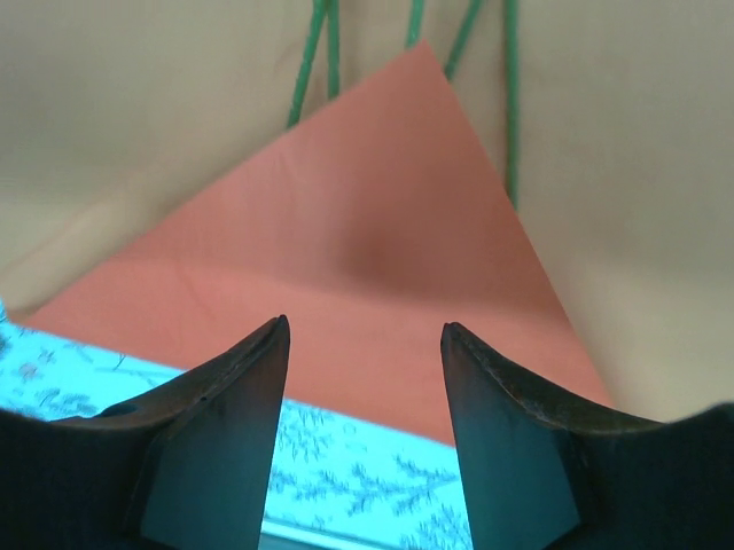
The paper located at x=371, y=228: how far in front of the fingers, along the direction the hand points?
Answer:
7.3 cm.
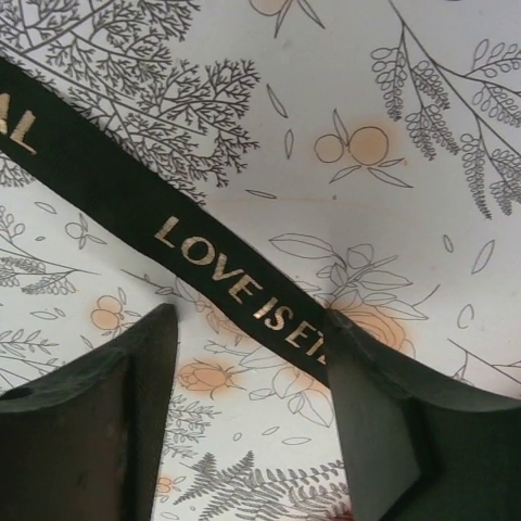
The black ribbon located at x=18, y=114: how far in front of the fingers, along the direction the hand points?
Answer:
2.3 cm.
